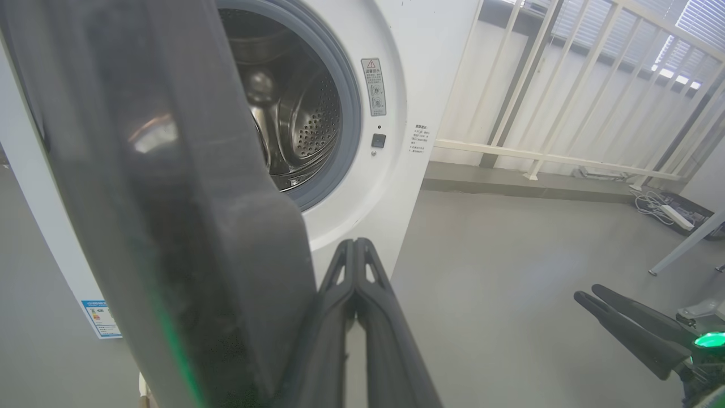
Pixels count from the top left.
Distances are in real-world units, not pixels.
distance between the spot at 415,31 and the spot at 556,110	153 centimeters.
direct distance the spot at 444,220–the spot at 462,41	89 centimeters.
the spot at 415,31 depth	35 centimeters.
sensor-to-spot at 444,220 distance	118 centimeters.
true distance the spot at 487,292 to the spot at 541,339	18 centimeters.
